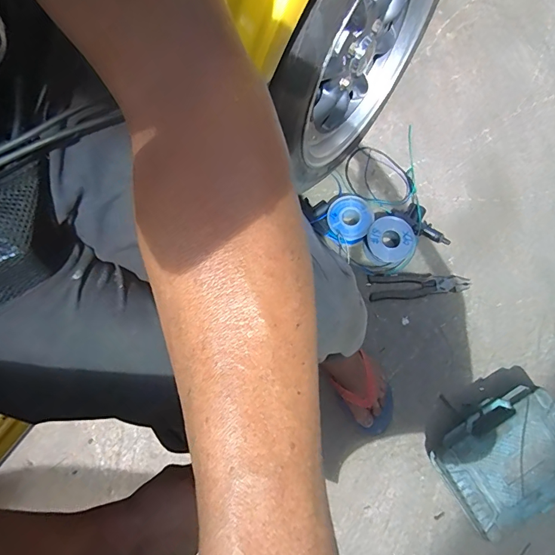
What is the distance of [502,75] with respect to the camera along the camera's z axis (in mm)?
984

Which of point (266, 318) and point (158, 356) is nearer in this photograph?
point (266, 318)

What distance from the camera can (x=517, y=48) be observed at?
988 mm

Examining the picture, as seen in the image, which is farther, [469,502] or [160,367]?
[469,502]

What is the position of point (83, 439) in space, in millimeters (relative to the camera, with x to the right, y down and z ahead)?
(-377, 315, 839)

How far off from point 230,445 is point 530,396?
772 mm

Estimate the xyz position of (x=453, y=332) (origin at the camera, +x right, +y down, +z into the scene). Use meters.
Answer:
(0.369, 0.115, 0.845)

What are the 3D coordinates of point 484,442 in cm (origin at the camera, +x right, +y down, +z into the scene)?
(37.1, 29.6, 72.6)

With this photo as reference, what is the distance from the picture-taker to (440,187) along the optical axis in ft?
3.020

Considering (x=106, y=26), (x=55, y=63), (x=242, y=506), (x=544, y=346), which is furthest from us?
(x=544, y=346)

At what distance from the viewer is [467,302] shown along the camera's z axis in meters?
0.854

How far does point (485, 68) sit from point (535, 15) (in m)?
0.242

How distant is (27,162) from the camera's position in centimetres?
31.4

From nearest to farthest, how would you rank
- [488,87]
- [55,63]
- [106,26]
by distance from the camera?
[106,26]
[55,63]
[488,87]

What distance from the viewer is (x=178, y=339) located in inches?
6.74

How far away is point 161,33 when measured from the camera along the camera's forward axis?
172 millimetres

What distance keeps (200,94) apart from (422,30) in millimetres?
809

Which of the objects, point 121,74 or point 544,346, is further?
point 544,346

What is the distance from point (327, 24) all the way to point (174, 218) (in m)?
0.425

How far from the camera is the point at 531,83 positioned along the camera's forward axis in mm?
969

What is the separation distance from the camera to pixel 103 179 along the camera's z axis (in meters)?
0.343

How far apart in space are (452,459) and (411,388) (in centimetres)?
14.7
